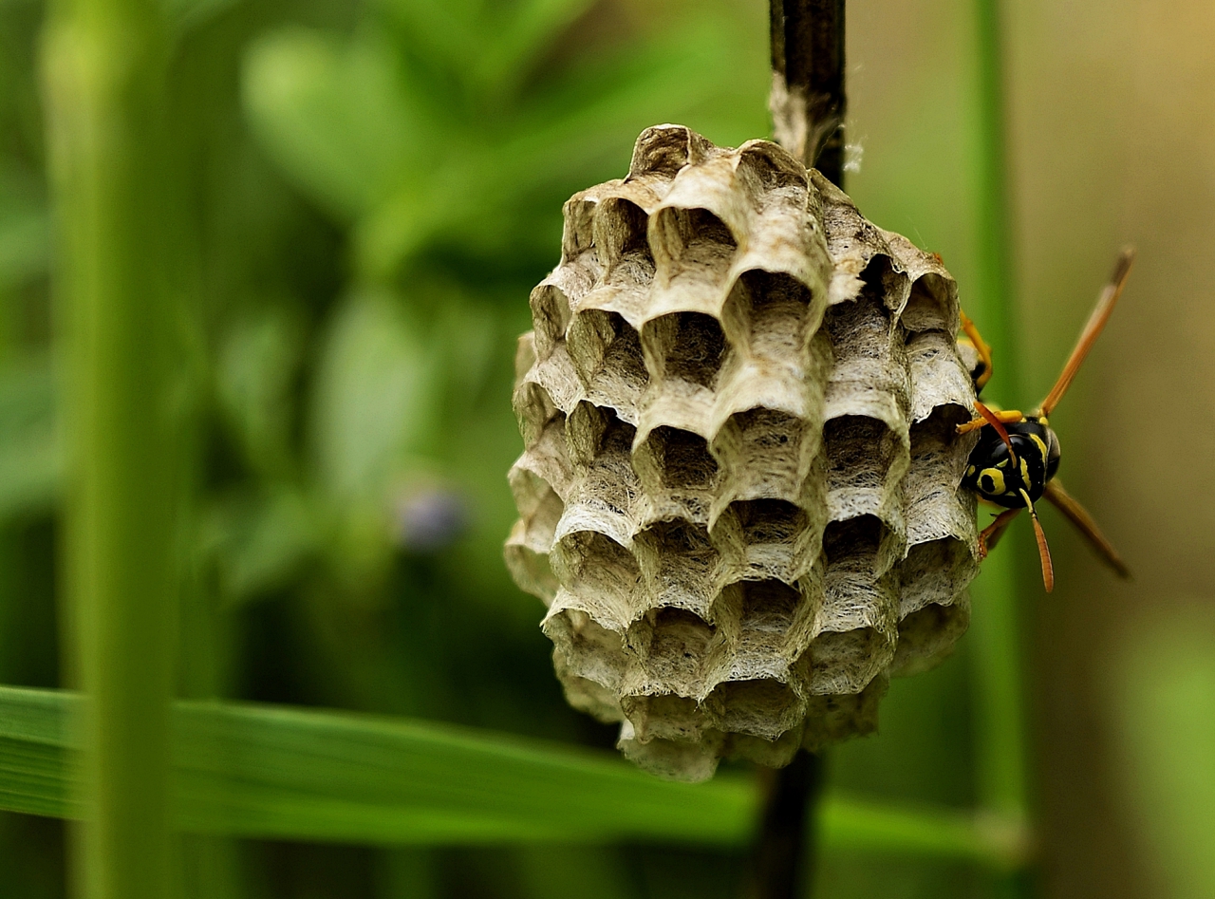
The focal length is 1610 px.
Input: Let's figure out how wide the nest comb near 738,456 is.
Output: 2.6 cm
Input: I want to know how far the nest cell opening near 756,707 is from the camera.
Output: 8.9 cm
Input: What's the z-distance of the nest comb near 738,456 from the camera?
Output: 8.6 cm
